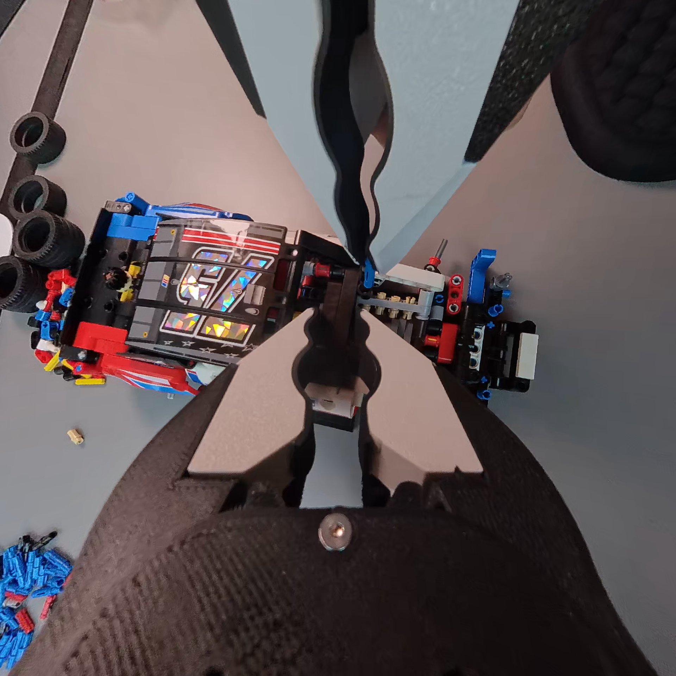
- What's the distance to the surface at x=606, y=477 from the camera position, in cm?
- About 15.9 centimeters.
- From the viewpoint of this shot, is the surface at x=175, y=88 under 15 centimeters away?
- No
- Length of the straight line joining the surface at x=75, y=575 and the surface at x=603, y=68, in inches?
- I get 12.5 inches.
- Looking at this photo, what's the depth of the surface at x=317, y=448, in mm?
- It's 188 millimeters away.
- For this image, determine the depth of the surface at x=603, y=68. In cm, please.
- The camera is 17.3 centimeters from the surface at x=603, y=68.
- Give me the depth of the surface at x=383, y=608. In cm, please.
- The depth is 4.2 centimeters.
